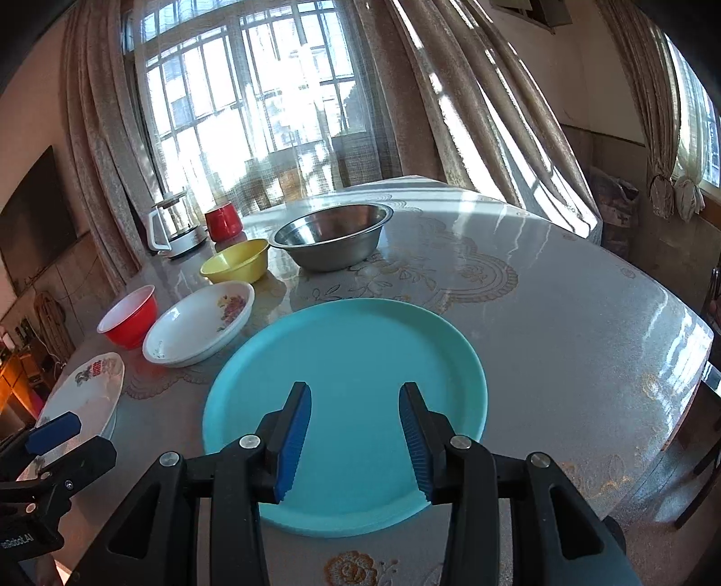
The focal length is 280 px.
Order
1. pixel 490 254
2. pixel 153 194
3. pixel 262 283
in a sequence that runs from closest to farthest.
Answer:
1. pixel 490 254
2. pixel 262 283
3. pixel 153 194

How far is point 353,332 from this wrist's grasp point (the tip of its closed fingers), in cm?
11.1

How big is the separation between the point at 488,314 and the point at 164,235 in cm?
73.5

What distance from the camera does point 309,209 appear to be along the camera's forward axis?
68.1cm

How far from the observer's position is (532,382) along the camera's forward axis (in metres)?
0.161

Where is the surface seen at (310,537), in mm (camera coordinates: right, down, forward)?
(-24, 119, 110)

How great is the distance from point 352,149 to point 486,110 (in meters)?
0.572

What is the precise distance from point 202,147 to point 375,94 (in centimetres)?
76.1

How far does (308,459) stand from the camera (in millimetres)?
151

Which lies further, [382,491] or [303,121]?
[303,121]

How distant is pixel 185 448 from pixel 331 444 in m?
0.120

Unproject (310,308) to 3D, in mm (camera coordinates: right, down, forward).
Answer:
(-42, -5, 260)

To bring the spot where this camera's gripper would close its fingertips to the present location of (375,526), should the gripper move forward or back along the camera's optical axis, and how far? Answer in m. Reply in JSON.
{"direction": "back", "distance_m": 0.020}

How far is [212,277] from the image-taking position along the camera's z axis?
342mm

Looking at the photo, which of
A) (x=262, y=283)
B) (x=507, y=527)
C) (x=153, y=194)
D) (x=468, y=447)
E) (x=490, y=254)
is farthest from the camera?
(x=153, y=194)

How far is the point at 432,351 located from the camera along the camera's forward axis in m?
0.203

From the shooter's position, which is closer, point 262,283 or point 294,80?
point 262,283

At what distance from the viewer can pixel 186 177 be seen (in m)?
0.925

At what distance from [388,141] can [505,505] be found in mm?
1195

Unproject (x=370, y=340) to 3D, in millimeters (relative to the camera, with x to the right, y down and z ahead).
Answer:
(13, 22, 227)

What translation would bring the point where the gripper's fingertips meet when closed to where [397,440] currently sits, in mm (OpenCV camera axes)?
(24, 39, 22)

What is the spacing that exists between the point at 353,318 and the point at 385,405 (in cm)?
10.0

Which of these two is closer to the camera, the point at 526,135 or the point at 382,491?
the point at 382,491

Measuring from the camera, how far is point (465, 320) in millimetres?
229

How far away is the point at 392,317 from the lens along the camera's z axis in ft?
0.797

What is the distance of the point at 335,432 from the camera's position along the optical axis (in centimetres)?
16.4

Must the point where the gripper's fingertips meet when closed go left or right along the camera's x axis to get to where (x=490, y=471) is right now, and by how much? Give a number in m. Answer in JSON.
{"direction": "right", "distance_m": 0.036}
